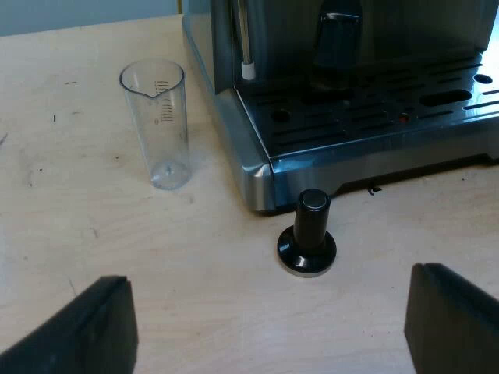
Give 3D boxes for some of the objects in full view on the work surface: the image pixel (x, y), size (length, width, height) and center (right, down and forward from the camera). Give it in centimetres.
1. black coffee tamper: [306, 248], [4.7, 3.5, 7.0], [4.7, 3.7, 37.0] cm

